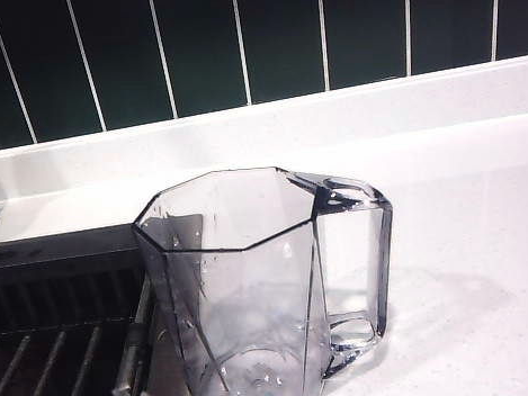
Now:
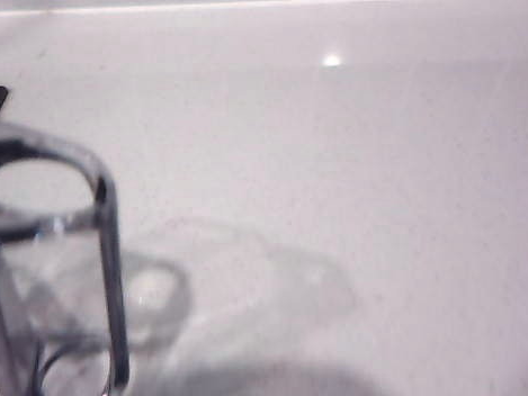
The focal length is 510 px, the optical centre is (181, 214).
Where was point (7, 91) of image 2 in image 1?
[202, 216]
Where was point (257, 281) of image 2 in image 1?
[433, 293]
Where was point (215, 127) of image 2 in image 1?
[361, 217]
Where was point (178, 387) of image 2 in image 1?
[405, 350]
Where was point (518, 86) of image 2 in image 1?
out of view
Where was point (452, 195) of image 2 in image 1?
out of view
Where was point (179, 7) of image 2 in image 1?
[300, 153]
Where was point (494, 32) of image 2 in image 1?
out of view
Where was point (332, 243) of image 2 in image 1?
[478, 267]
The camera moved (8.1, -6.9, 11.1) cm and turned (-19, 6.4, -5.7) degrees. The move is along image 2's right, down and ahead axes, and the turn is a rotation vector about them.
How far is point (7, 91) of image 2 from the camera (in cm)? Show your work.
Match in image 1: (202, 216)
Lens distortion: small
With the camera's turn undone = (202, 216) rotated by (19, -6.4, 5.7) degrees = (153, 40)
Disparity in x = 153 - 7 = 146 px
Pixels from centre = 153 - 181 = -28 px
Depth = (focal length * move right - pixels from centre * move ahead) / disparity = (510 * 8.1 - (-28) * 11.1) / 146 = (4131 - (-310.8)) / 146 = 4441.8 / 146 = 30.4 cm
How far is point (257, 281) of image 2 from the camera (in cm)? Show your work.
Match in image 1: (433, 293)
Lens distortion: small
With the camera's turn undone = (433, 293) rotated by (19, -6.4, 5.7) degrees = (364, 144)
Disparity in y = 144 - 281 = -137 px
Pixels from centre = 144 - 214 = -70 px
Depth = (focal length * move down - pixels from centre * move ahead) / disparity = (510 * (-6.9) - (-70) * 11.1) / (-137) = (-3519 - (-777)) / (-137) = -2742 / (-137) = 20.0 cm
